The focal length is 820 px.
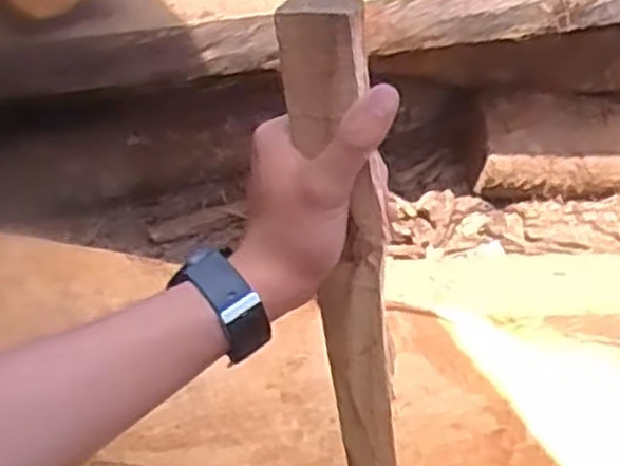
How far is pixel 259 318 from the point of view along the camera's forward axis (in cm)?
43.3

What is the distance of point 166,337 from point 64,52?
951mm

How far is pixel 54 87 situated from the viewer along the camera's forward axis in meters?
1.262

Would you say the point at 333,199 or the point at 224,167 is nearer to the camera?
the point at 333,199

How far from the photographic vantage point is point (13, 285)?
34.49 inches

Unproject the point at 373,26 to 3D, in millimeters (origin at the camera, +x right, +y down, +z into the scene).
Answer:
(91, -312, 1307)

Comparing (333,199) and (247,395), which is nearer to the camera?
(333,199)

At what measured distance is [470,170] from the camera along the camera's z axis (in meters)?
1.621

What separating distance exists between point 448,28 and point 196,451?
791 millimetres

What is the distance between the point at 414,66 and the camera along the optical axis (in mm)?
1673

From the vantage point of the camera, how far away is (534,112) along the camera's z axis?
1.607 meters

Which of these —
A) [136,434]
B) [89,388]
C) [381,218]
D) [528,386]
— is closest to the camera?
[89,388]

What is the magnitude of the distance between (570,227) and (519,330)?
0.785 metres

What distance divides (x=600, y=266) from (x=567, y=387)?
0.449 m

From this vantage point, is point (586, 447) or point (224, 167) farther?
point (224, 167)

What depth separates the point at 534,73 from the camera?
5.463 feet

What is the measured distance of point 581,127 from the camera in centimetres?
163.3

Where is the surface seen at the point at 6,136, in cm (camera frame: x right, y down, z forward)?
(-56.0, -17.9, 147.0)

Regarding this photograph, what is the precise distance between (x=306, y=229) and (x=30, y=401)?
0.163m

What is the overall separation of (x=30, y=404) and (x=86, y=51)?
0.965 metres

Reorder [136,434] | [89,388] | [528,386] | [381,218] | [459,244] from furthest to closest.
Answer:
[459,244] → [528,386] → [136,434] → [381,218] → [89,388]

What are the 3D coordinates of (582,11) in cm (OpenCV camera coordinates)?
(40.1, -32.9, 133.4)

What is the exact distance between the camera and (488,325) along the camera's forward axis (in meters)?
0.895
